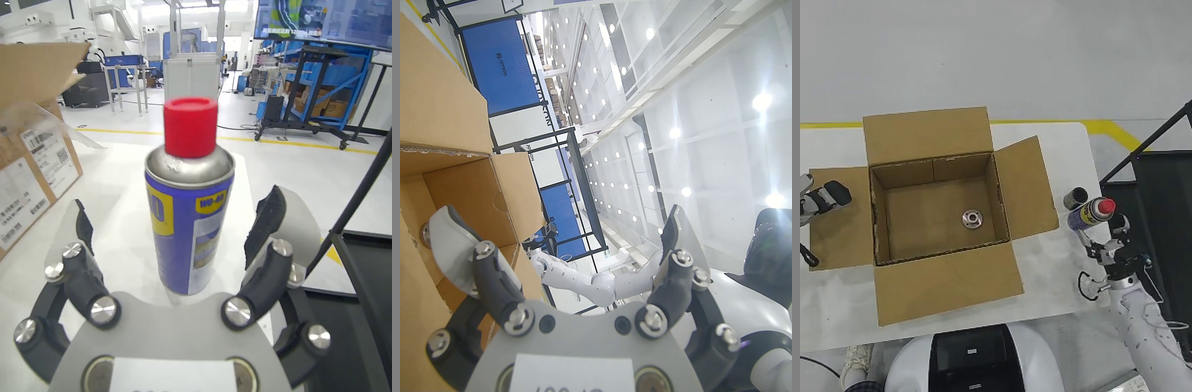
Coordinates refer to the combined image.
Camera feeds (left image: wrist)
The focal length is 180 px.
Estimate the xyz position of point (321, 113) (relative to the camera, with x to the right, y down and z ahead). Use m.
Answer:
(2.356, -1.552, 3.339)

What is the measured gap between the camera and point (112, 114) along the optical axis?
3352 millimetres

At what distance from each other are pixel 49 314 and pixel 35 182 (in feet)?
0.91

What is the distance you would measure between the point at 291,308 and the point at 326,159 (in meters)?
2.76

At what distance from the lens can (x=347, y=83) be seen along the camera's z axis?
282.1 cm

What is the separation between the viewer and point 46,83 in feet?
0.68

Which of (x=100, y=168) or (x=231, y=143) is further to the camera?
(x=231, y=143)

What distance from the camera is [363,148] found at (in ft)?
8.97

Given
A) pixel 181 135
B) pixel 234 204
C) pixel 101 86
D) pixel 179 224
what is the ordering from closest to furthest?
pixel 181 135, pixel 179 224, pixel 234 204, pixel 101 86

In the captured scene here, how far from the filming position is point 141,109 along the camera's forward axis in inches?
136.36

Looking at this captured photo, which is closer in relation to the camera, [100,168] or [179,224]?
[179,224]

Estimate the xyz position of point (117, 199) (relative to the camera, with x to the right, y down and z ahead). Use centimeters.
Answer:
(-14.9, 0.6, 31.7)

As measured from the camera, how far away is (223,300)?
0.06 metres

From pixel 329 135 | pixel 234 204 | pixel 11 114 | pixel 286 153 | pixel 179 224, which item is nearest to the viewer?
pixel 179 224

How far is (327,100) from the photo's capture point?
3.20m

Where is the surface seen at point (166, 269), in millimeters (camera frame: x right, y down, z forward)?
(-32, 74, 177)

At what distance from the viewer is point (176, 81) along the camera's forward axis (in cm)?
344.4

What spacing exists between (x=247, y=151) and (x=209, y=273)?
7.603ft

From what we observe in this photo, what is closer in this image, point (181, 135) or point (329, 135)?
point (181, 135)

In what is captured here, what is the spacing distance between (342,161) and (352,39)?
5.409 ft

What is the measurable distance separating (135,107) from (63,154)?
168.10 inches

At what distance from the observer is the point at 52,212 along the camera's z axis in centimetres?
27.6

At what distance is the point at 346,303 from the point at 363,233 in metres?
0.46
